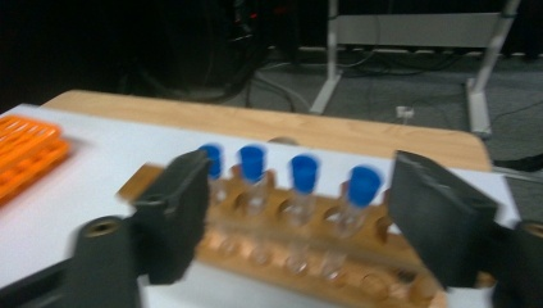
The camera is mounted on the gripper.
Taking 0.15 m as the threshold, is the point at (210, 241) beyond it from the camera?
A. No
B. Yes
B.
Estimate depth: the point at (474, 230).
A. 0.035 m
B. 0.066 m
B.
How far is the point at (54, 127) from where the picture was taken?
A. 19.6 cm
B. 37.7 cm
B.
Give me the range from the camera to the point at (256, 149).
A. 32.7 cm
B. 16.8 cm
B.
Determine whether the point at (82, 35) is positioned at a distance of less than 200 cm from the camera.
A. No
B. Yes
B.
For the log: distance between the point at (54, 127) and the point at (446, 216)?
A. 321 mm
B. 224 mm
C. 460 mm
C.
